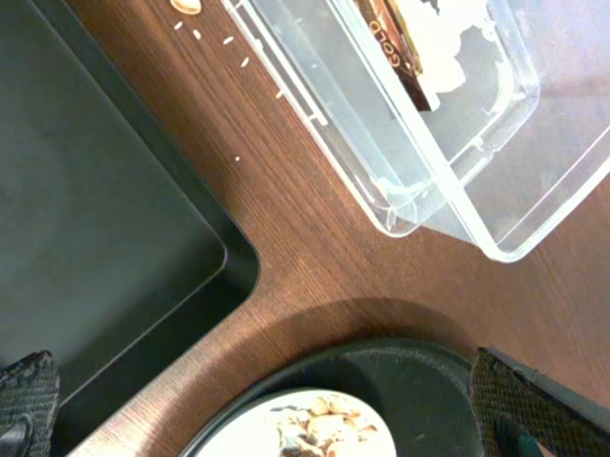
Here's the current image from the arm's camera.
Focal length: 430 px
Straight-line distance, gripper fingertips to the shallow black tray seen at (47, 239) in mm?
201 millimetres

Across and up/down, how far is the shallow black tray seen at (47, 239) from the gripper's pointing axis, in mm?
129 millimetres left, 46 millimetres down

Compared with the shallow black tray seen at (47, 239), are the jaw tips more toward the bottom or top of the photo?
bottom

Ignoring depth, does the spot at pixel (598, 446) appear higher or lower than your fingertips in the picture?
lower

